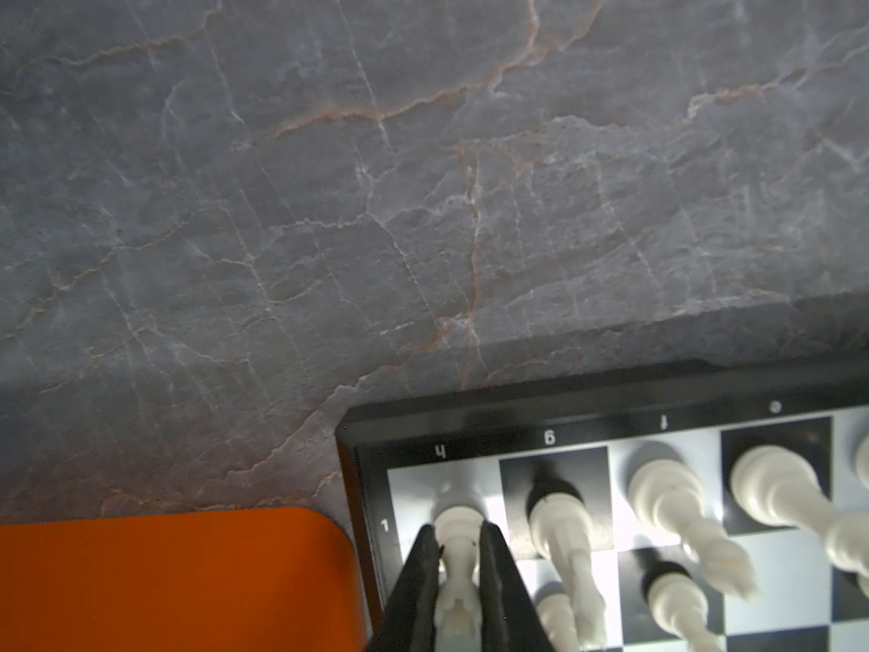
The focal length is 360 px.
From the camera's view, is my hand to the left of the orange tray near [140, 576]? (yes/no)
no
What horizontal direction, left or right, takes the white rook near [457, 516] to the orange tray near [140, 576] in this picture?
left
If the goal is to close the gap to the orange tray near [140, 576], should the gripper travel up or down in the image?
down
